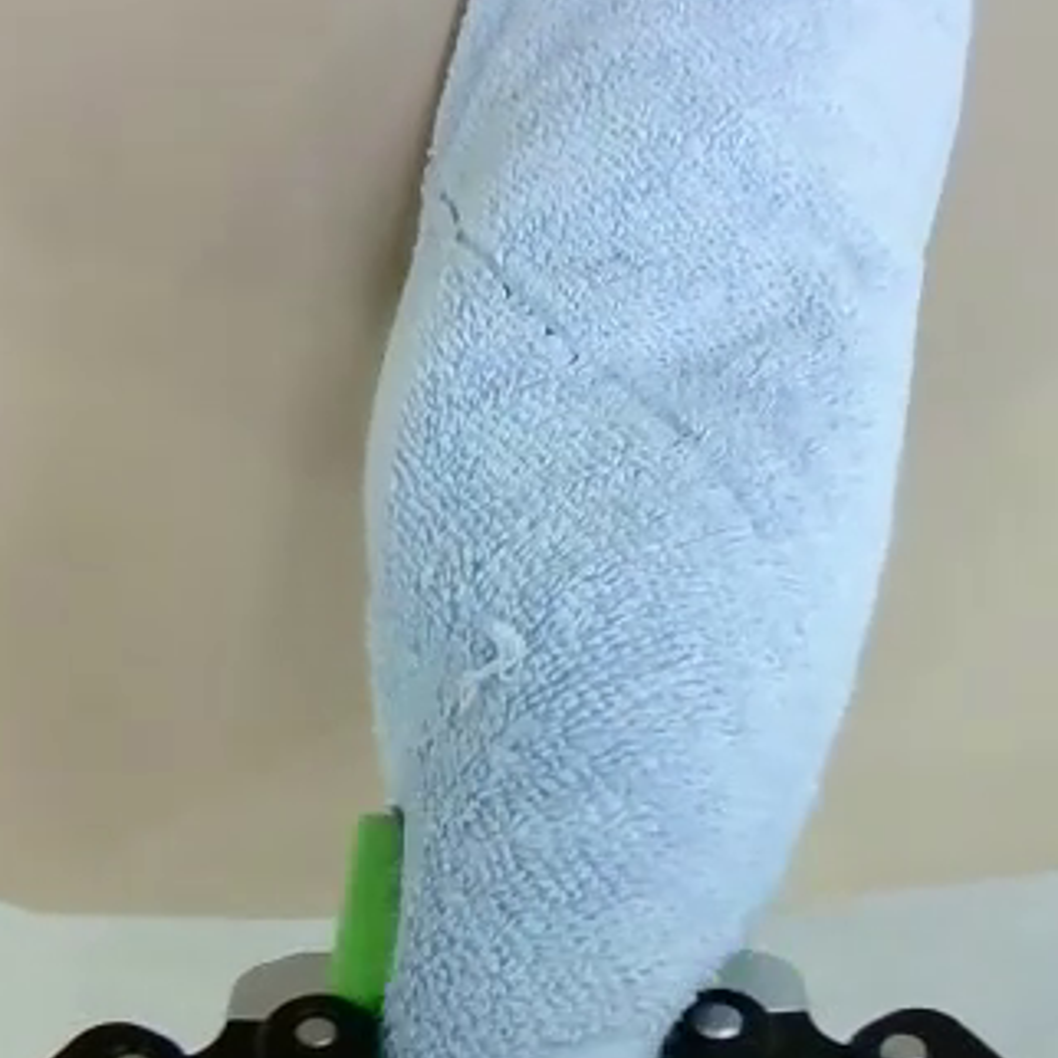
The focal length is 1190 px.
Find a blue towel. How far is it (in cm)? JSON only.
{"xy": [671, 501], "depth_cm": 12.9}
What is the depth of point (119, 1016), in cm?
146.6
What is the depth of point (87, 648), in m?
0.28
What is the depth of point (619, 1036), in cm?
10.8
